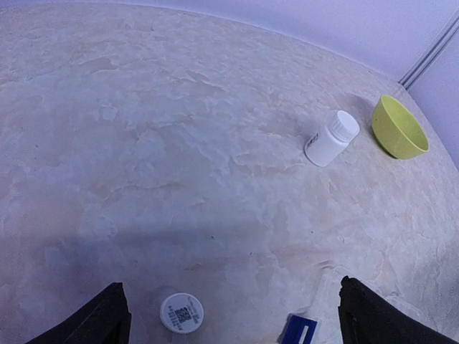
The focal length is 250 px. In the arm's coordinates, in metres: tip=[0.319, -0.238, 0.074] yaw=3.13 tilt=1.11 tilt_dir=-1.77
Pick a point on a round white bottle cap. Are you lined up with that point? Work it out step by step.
Round white bottle cap: at (182, 311)
Going straight down, the gripper lands at: (200, 308)
Gap right in the image: about -0.011 m
Gap up in the image: about -0.002 m
Image right, in the arm's axes = (cos(yaw), sin(yaw)) = (cos(3.13), sin(3.13)) = (-1.000, 0.012)
Image up, in the arm's axes = (-sin(yaw), cos(yaw)) = (-0.012, -1.000)
Move = gap right * image right + gap up * image up = -0.011 * (-1.000, 0.012) + (-0.002) * (-0.012, -1.000) = (0.011, 0.002) m
Target = tip + move = (0.319, -0.238) + (0.011, 0.002) = (0.330, -0.236) m
Length of the move = sqrt(0.011^2 + 0.002^2) = 0.011 m
Lined up (within 0.02 m)? 0.011 < 0.02, so yes
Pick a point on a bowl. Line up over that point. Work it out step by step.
Bowl: at (397, 130)
Going straight down, the gripper lands at: (200, 308)
Gap right in the image: about 0.246 m
Gap up in the image: about 0.198 m
Image right, in the arm's axes = (cos(yaw), sin(yaw)) = (cos(3.13), sin(3.13)) = (-1.000, 0.012)
Image up, in the arm's axes = (-sin(yaw), cos(yaw)) = (-0.012, -1.000)
Move = gap right * image right + gap up * image up = 0.246 * (-1.000, 0.012) + 0.198 * (-0.012, -1.000) = (-0.248, -0.195) m
Target = tip + move = (0.319, -0.238) + (-0.248, -0.195) = (0.071, -0.433) m
Length of the move = sqrt((-0.248)^2 + (-0.195)^2) = 0.315 m
Lined up already (within 0.02 m)? 0.315 >= 0.02, so no
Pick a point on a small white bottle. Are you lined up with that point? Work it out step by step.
Small white bottle: at (338, 132)
Going straight down, the gripper lands at: (200, 308)
Gap right in the image: about 0.114 m
Gap up in the image: about 0.145 m
Image right, in the arm's axes = (cos(yaw), sin(yaw)) = (cos(3.13), sin(3.13)) = (-1.000, 0.012)
Image up, in the arm's axes = (-sin(yaw), cos(yaw)) = (-0.012, -1.000)
Move = gap right * image right + gap up * image up = 0.114 * (-1.000, 0.012) + 0.145 * (-0.012, -1.000) = (-0.116, -0.144) m
Target = tip + move = (0.319, -0.238) + (-0.116, -0.144) = (0.203, -0.382) m
Length of the move = sqrt((-0.116)^2 + (-0.144)^2) = 0.185 m
Lined up (within 0.02 m)? 0.185 >= 0.02, so no
